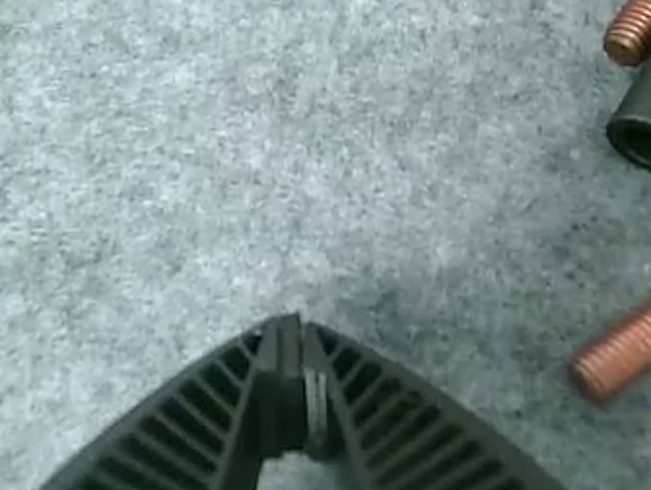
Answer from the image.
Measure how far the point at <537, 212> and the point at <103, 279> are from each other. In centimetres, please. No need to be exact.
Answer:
8 cm.
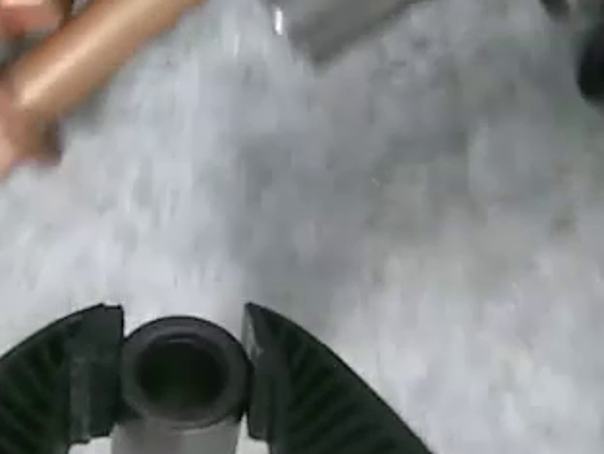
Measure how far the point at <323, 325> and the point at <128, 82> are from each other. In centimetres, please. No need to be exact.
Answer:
6 cm.
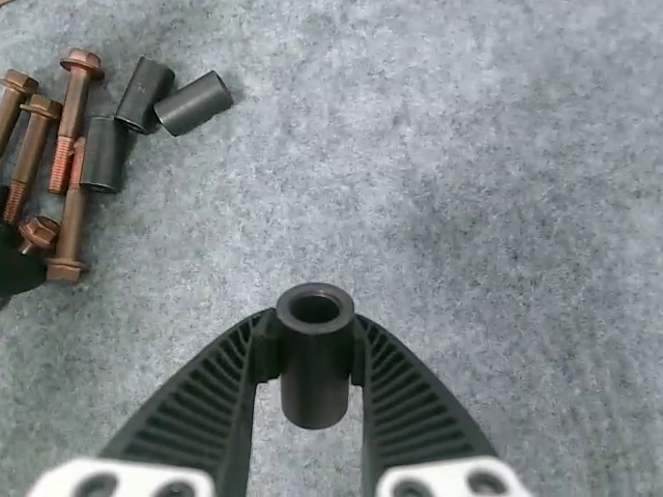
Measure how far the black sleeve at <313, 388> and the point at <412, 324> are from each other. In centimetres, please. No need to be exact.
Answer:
9 cm.
